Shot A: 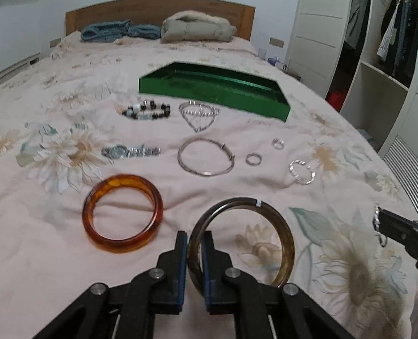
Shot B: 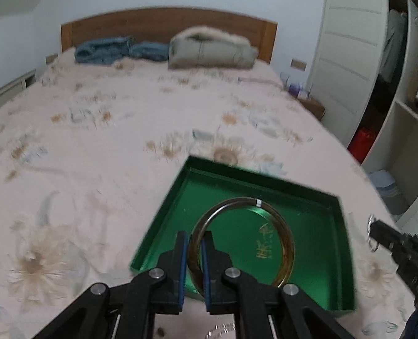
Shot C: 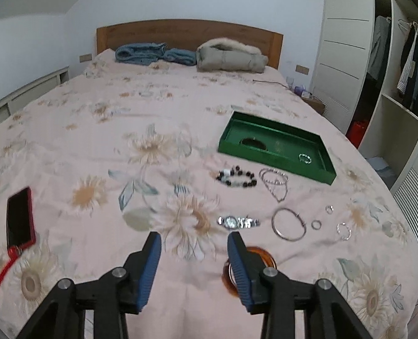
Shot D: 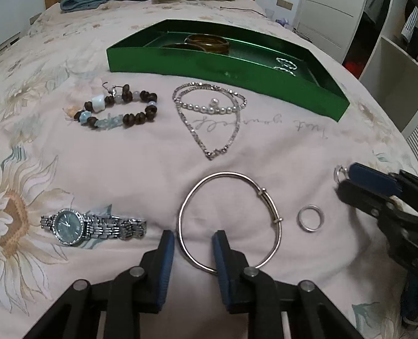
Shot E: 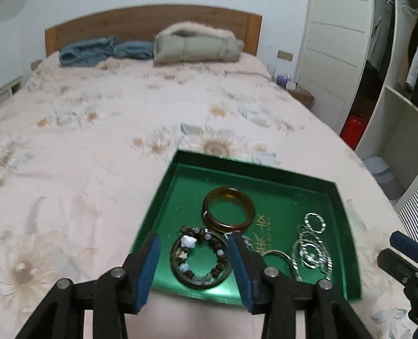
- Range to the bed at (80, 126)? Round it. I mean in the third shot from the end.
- In camera coordinates, the bed at (80, 126) has a depth of 50cm.
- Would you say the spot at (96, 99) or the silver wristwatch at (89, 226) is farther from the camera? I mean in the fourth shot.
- Given the spot at (96, 99) and the silver wristwatch at (89, 226), the farther one from the lens is the spot at (96, 99).
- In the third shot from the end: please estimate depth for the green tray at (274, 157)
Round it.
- The z-distance from the camera to the green tray at (274, 157) is 41cm.
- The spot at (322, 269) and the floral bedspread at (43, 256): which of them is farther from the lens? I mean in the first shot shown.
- Of the spot at (322, 269) and the floral bedspread at (43, 256), the camera is farther from the spot at (322, 269).
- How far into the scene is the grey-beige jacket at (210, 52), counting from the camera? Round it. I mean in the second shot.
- The camera sees the grey-beige jacket at (210, 52) at a depth of 96cm.
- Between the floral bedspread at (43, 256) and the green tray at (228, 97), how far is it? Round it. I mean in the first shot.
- Measured point to point, the green tray at (228, 97) and the floral bedspread at (43, 256) are 36cm apart.
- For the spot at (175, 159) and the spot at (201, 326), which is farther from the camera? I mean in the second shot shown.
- From the camera's viewpoint, the farther of the spot at (175, 159) and the spot at (201, 326) is the spot at (175, 159).
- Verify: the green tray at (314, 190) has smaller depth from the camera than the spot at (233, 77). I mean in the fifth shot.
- Yep
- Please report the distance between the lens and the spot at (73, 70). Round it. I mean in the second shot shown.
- The scene depth at the spot at (73, 70) is 91cm.
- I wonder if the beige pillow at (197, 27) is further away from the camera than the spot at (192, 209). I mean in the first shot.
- Yep
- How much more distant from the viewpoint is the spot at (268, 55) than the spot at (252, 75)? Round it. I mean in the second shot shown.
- The depth of the spot at (268, 55) exceeds that of the spot at (252, 75) by 33cm.
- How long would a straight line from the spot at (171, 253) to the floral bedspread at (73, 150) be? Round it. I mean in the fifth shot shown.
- distance from the spot at (171, 253) to the floral bedspread at (73, 150) is roughly 31cm
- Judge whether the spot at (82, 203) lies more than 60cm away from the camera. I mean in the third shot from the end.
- Nope
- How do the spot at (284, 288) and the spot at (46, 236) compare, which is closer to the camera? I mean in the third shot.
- Between the spot at (284, 288) and the spot at (46, 236), the one more in the foreground is the spot at (284, 288).
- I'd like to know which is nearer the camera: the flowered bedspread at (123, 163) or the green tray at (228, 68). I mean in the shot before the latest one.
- When the flowered bedspread at (123, 163) and the green tray at (228, 68) are compared by distance to the camera, the closer is the flowered bedspread.
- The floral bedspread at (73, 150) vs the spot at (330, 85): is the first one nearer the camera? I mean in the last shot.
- Yep
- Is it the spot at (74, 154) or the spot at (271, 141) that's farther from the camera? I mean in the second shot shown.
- Looking at the spot at (74, 154) and the spot at (271, 141), the one further back is the spot at (271, 141).
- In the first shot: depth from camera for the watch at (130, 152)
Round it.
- The z-distance from the camera to the watch at (130, 152) is 22cm.
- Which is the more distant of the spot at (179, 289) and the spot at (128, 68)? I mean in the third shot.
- Of the spot at (179, 289) and the spot at (128, 68), the more distant from the viewpoint is the spot at (128, 68).
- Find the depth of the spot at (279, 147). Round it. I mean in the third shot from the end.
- Along the camera's viewing axis, the spot at (279, 147) is 51cm out.
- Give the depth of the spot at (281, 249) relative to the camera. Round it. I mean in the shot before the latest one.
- The spot at (281, 249) sits 10cm from the camera.
